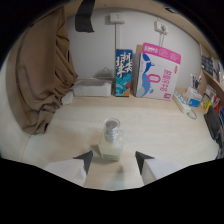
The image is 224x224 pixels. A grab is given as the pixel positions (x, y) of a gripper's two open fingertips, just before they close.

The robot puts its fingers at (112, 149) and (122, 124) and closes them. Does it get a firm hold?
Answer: Yes

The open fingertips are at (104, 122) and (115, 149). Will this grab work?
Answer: Yes

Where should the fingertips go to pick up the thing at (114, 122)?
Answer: [[99, 132], [125, 135]]

